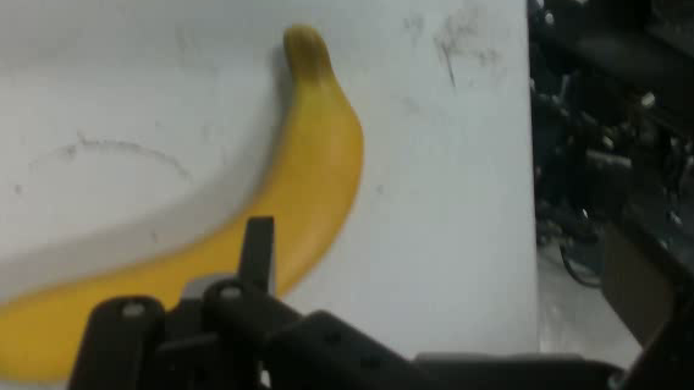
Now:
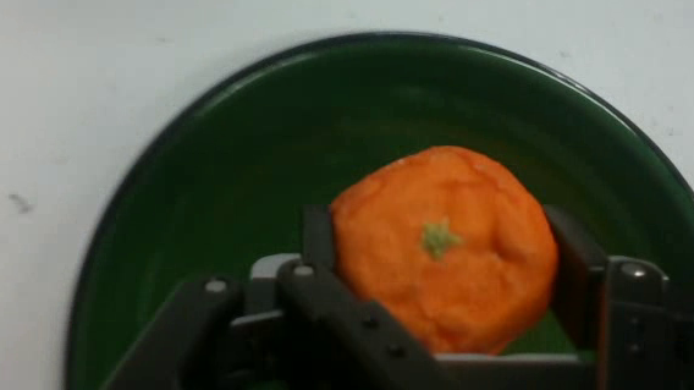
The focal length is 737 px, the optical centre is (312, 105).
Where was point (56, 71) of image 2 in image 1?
out of view
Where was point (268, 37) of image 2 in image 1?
out of view
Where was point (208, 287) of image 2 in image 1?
on the gripper
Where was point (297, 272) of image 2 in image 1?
on the gripper
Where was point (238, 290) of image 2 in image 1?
on the gripper
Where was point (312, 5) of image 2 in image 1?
out of view
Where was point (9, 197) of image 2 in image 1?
out of view
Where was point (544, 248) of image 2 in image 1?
out of view
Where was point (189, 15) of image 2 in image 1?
out of view
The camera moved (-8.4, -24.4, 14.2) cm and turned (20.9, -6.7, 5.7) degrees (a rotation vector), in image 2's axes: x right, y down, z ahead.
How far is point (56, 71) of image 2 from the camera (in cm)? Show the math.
Same point in image 1: out of view, so can't triangulate
Depth by eye ≈ 30.3 cm
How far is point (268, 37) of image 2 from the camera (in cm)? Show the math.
Same point in image 1: out of view, so can't triangulate
Depth by eye ≈ 30.9 cm
